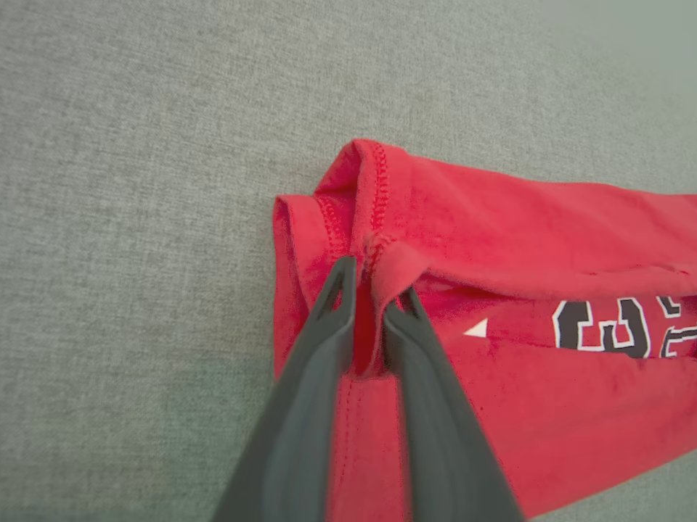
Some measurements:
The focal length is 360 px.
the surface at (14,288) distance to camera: 10.5 centimetres
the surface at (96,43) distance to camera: 12.8 centimetres
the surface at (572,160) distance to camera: 22.0 centimetres
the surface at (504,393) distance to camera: 16.1 centimetres
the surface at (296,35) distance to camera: 16.3 centimetres
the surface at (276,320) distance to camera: 13.0 centimetres
